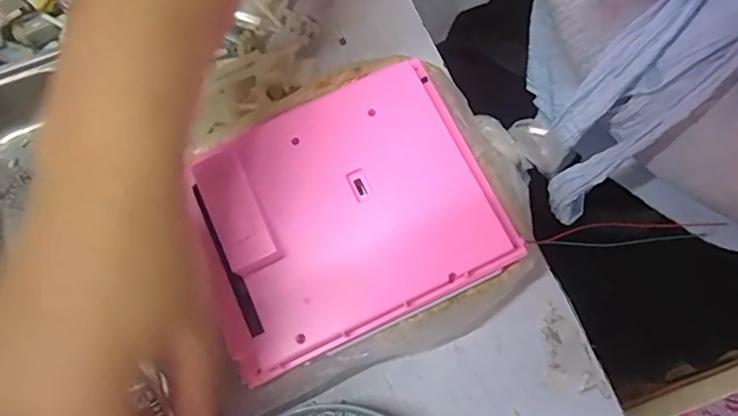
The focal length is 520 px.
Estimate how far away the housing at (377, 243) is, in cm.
27.7
